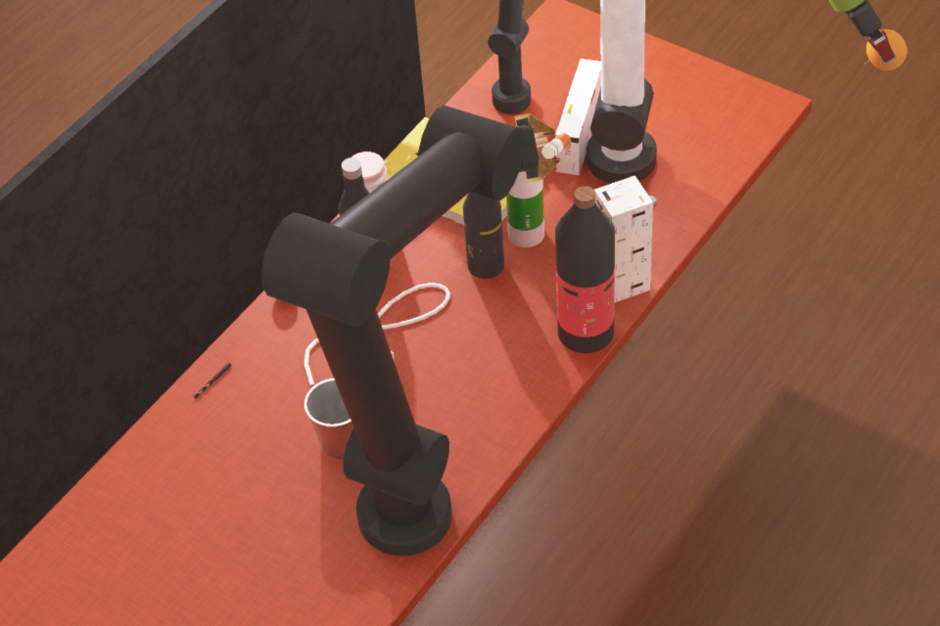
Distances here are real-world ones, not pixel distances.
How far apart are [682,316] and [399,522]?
1.303m

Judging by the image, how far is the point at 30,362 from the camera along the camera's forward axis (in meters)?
3.109

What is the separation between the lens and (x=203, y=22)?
311.8 centimetres

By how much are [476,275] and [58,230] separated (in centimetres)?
68.8

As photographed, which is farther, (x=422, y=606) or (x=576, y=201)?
(x=422, y=606)

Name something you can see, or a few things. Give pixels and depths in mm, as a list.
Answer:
- cup (329, 418): 2775 mm
- battery (556, 146): 2758 mm

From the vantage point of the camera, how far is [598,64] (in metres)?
3.154

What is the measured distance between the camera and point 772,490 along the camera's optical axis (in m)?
3.491

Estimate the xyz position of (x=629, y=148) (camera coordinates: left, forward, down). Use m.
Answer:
(-0.260, 3.029, -0.270)

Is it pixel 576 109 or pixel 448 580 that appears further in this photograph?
pixel 448 580

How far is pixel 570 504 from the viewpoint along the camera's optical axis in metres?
3.495

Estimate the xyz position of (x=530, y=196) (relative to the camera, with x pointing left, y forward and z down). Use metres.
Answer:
(-0.095, 2.922, -0.185)

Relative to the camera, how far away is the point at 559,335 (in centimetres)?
287.6

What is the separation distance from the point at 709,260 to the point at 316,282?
1898mm

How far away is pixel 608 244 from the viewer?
2694mm

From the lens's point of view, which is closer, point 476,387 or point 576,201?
point 576,201

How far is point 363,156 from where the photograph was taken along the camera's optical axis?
2982mm

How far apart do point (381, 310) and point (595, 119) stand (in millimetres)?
467
